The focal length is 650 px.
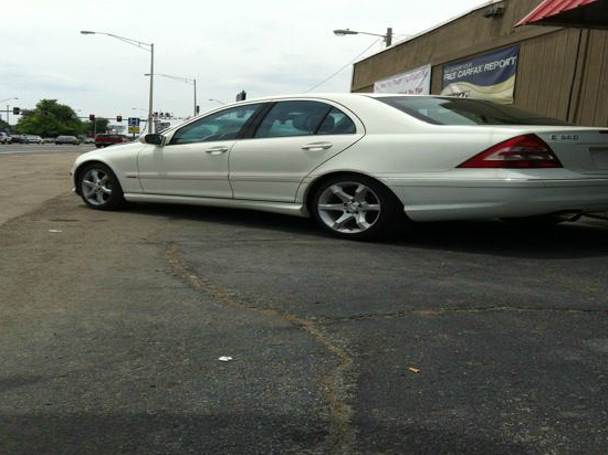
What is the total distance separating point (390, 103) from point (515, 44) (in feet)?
16.8

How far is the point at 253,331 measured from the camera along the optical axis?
3.17 metres

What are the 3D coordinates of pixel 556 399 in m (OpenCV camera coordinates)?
(0.93, 0.63, 2.40)

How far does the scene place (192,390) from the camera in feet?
8.23

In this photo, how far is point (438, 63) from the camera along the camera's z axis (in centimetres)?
1328

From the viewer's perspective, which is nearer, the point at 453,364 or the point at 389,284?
the point at 453,364

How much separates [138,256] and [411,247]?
2.17 m

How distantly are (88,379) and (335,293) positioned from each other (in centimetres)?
163

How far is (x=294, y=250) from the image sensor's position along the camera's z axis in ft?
17.0

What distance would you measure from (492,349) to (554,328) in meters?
0.49

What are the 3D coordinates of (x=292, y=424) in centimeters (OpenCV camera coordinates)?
(-4, 67, 223)

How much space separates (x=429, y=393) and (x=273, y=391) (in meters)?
0.59

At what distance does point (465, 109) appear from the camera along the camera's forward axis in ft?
18.5

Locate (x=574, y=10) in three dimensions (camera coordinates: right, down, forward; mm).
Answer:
(3051, -2451, 7303)

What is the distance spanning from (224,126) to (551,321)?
4.23 metres

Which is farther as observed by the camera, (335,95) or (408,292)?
(335,95)

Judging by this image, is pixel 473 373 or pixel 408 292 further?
pixel 408 292

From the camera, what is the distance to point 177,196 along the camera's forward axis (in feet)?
22.9

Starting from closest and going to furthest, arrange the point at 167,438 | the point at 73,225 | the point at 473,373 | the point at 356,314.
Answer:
the point at 167,438 → the point at 473,373 → the point at 356,314 → the point at 73,225

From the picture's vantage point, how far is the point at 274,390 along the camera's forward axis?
2504mm

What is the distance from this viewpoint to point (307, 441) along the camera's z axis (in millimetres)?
2122

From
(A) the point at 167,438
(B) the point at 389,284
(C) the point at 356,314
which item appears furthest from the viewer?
(B) the point at 389,284

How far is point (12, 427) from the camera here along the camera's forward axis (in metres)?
2.23
